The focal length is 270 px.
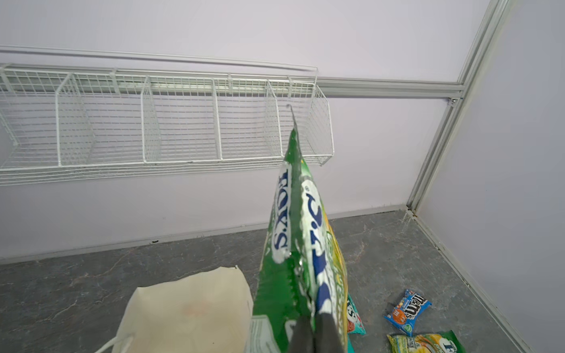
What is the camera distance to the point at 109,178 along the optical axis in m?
0.640

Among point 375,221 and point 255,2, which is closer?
point 255,2

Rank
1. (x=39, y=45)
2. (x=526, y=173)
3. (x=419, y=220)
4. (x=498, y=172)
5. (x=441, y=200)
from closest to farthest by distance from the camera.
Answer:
(x=39, y=45) → (x=526, y=173) → (x=498, y=172) → (x=441, y=200) → (x=419, y=220)

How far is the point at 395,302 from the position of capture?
0.623 meters

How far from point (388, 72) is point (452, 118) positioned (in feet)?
0.884

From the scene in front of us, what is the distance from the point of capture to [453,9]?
604 mm

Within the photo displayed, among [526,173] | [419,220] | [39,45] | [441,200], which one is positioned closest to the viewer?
[39,45]

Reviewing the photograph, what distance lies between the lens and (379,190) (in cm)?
87.7

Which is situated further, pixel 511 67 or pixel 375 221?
pixel 375 221

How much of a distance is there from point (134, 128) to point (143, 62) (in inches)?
5.11

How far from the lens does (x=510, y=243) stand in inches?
24.72

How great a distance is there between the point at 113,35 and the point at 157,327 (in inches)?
17.47

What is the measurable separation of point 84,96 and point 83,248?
0.359m

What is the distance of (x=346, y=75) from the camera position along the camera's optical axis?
630mm

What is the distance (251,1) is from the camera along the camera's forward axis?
1.671 feet

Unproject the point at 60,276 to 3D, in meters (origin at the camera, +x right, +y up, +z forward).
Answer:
(-0.475, -0.202, 0.640)

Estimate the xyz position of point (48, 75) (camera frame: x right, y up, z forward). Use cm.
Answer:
(-37.7, 15.3, 48.3)

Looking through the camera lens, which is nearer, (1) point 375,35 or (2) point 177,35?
(2) point 177,35

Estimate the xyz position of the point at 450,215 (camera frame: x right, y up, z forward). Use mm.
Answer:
(529, -114, 800)

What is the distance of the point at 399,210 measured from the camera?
0.891 m

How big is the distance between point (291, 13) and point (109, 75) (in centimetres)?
34.7

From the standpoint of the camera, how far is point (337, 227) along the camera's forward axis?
80.5 cm

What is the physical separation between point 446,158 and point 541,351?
1.656ft
